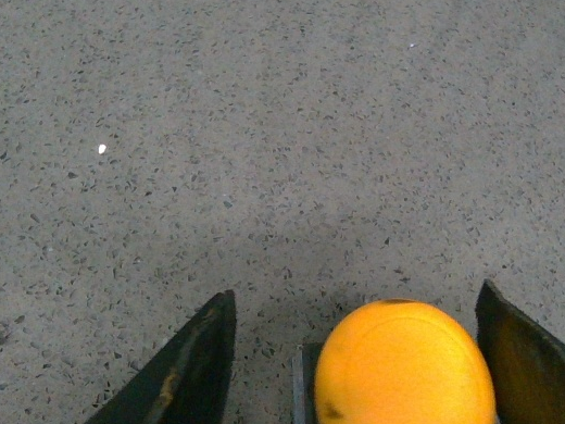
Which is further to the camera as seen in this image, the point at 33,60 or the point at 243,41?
the point at 243,41

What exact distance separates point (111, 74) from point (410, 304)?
0.178 m

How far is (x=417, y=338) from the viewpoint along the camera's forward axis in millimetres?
85

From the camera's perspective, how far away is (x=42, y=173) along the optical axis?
0.582 ft

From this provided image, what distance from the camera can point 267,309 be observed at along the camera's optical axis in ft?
0.536

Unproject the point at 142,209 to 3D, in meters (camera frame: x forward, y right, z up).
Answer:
(0.175, -0.055, 0.001)

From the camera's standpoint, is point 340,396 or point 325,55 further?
point 325,55

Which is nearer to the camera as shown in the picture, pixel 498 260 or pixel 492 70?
pixel 498 260

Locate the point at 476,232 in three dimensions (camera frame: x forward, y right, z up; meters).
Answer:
(0.192, 0.088, -0.009)

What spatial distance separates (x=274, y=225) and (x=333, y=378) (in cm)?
10.2

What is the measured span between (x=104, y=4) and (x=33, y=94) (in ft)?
0.217

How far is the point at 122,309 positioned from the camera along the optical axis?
0.513 ft

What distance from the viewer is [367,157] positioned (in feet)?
0.669

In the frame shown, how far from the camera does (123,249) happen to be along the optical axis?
167 millimetres

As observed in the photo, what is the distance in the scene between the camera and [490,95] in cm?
23.7

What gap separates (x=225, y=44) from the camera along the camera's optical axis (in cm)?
22.6

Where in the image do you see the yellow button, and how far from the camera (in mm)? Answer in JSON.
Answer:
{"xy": [403, 382], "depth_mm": 80}

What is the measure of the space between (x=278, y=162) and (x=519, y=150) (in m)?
0.129
